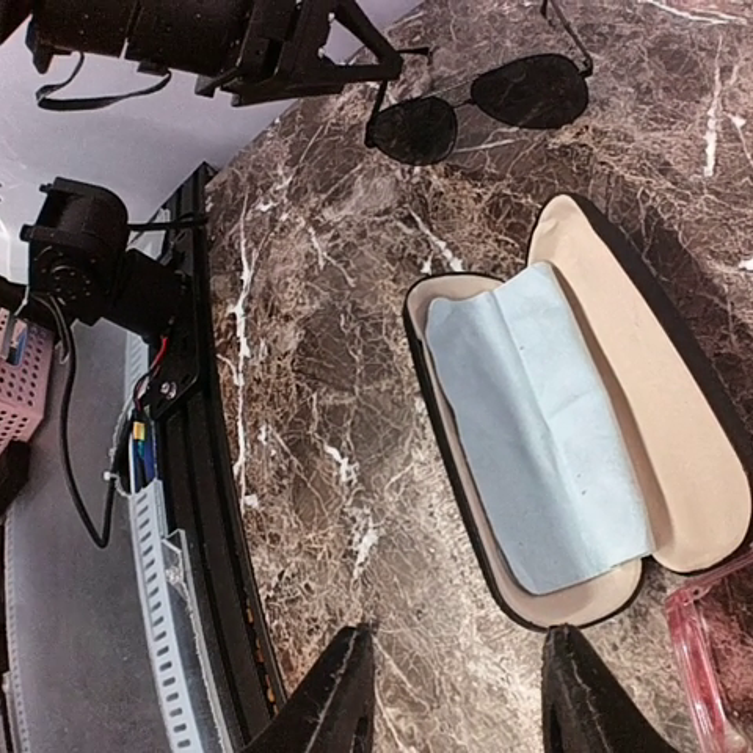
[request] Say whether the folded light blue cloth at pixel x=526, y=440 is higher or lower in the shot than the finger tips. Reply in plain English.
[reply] In the shot, the folded light blue cloth at pixel x=526, y=440 appears higher than the finger tips.
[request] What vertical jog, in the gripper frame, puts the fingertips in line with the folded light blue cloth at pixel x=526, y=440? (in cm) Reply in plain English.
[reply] The gripper's vertical error to the folded light blue cloth at pixel x=526, y=440, expressed in its own frame, is 2.9 centimeters down.
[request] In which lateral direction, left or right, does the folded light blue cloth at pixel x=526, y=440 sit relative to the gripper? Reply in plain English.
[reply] From the hand's current position, the folded light blue cloth at pixel x=526, y=440 is to the right.
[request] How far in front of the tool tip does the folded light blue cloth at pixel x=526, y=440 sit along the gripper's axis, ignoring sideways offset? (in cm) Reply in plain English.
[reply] Moving straight along its axis, the tool tip reaches the level of the folded light blue cloth at pixel x=526, y=440 after 12.2 centimeters.
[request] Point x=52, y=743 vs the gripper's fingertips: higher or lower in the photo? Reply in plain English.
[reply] In the photo, point x=52, y=743 appears lower than the gripper's fingertips.
